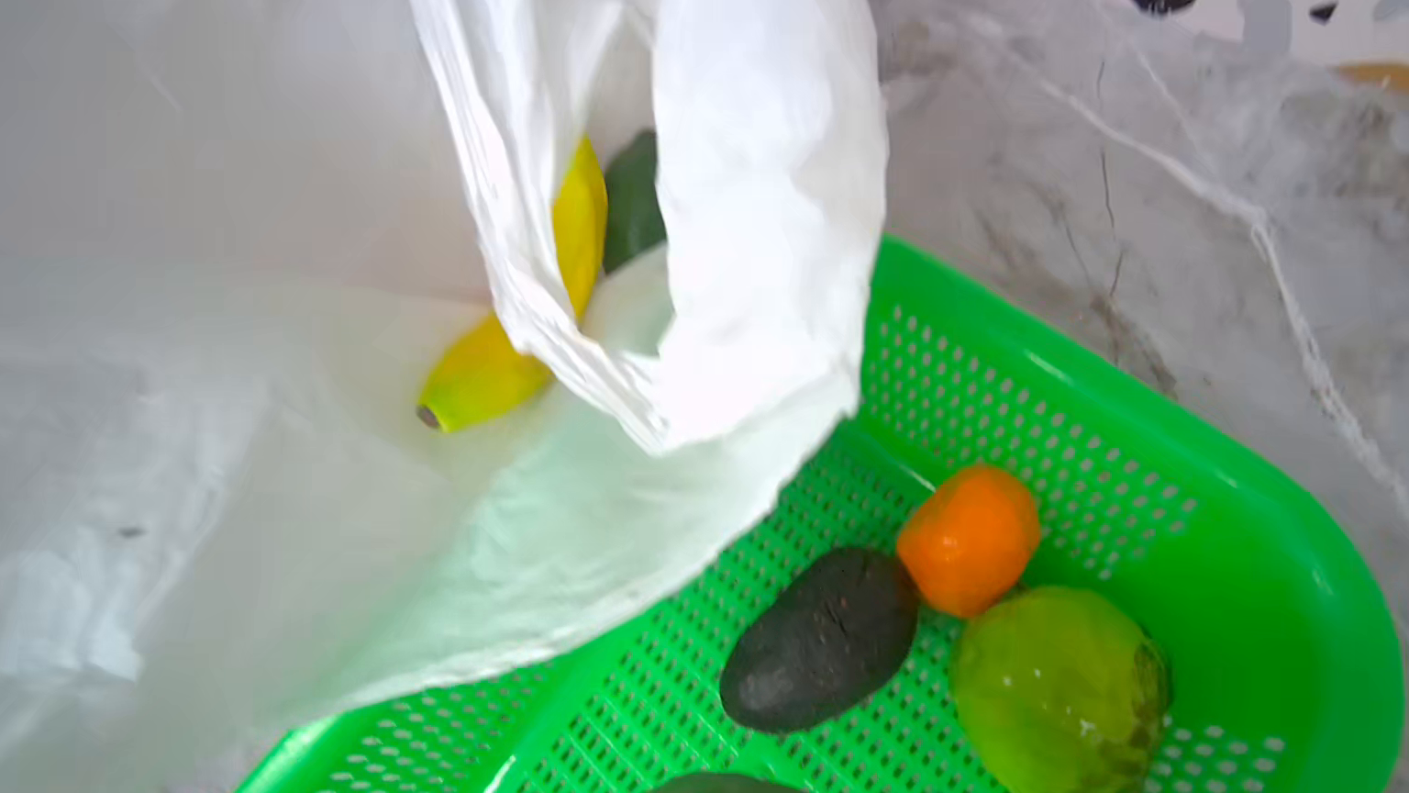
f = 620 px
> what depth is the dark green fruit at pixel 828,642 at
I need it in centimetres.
~24.2 cm.
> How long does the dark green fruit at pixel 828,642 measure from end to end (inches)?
~3.5 in.
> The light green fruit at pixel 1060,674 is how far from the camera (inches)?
~8.3 in.
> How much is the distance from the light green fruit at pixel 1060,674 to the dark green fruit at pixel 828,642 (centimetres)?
~8.1 cm.
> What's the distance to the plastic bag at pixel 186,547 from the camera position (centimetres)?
~15.3 cm.
